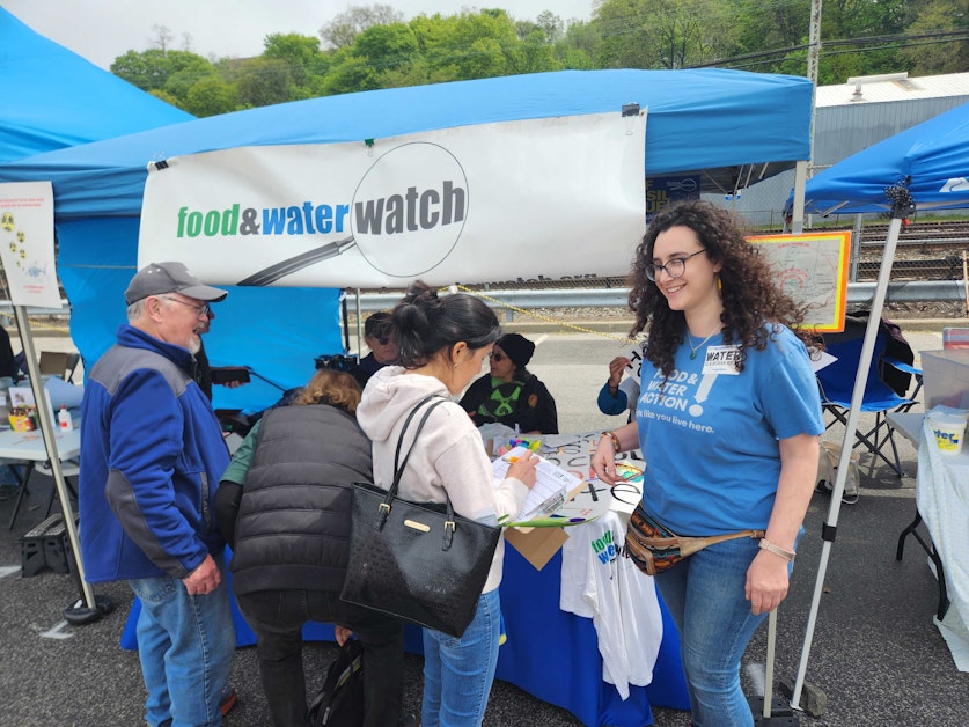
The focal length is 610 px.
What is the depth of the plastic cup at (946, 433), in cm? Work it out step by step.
Opposite edges: (948, 413), (948, 454)
True size ≈ 17.5 cm
Apparent size = 454 − 413 = 41 px
Depth = focal length × true size / apparent size = 610 × 17.5 / 41 = 260.4 cm
